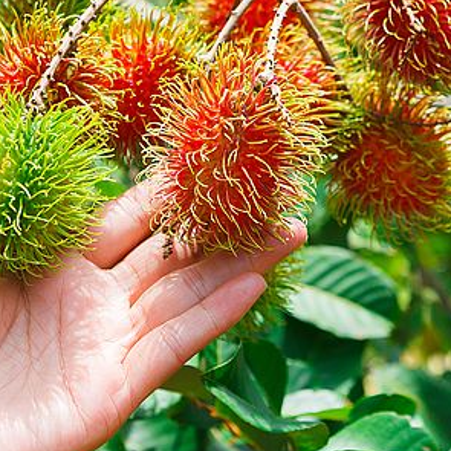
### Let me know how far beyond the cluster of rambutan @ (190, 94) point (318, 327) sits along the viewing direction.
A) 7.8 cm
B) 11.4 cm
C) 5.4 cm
B

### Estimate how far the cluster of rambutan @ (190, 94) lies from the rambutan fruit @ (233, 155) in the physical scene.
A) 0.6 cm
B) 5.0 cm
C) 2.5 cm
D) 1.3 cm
C

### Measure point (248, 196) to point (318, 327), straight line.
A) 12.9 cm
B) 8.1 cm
A

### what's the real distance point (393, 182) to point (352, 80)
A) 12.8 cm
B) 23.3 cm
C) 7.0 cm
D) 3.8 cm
D

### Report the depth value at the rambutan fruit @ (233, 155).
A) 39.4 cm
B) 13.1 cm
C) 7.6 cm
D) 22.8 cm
A

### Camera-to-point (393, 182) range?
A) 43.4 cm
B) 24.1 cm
A

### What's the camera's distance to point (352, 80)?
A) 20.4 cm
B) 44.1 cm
B

